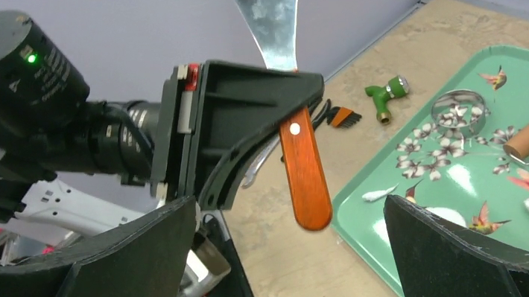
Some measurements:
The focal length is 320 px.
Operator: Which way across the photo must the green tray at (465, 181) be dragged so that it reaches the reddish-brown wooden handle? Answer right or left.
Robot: left
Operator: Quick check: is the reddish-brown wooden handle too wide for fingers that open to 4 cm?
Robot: no
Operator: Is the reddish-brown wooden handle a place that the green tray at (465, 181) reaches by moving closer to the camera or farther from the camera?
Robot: closer
